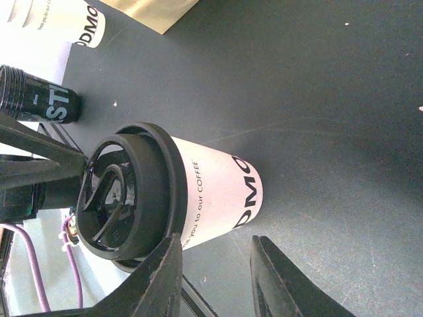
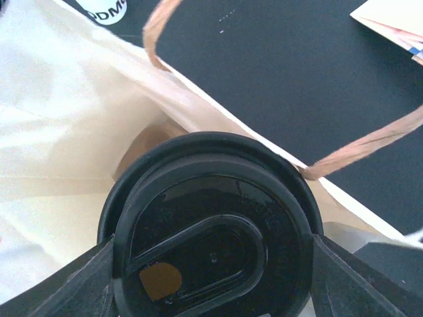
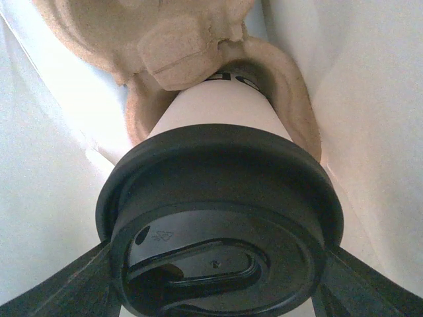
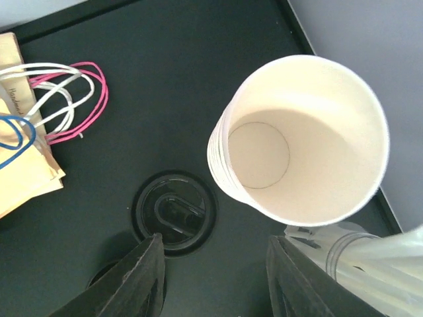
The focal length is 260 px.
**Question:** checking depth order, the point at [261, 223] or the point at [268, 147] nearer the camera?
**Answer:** the point at [268, 147]

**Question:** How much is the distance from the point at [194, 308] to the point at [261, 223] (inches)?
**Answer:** roughly 5.3 in

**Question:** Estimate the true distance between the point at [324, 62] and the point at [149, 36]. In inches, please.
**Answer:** roughly 11.2 in

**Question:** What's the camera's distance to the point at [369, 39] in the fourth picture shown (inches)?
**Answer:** roughly 12.1 in

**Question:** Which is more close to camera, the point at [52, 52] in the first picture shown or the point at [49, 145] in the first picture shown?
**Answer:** the point at [49, 145] in the first picture shown

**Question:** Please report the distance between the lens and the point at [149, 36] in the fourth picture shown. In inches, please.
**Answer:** roughly 13.8 in

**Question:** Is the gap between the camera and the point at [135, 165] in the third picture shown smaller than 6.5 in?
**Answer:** yes

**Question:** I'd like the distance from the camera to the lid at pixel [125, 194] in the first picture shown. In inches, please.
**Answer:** roughly 5.4 in

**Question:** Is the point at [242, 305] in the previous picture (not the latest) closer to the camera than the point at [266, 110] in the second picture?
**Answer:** yes

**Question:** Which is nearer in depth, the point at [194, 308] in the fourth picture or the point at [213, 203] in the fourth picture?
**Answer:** the point at [213, 203] in the fourth picture

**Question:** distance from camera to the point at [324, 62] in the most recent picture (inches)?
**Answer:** roughly 5.2 in

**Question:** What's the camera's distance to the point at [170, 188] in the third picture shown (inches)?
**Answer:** roughly 2.8 in

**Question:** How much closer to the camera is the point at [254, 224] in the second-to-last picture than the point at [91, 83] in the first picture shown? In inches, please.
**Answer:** 15.2 in

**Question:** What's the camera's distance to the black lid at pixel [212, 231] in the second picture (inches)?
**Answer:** roughly 3.5 in

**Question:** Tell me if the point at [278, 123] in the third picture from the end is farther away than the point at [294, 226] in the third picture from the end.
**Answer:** yes

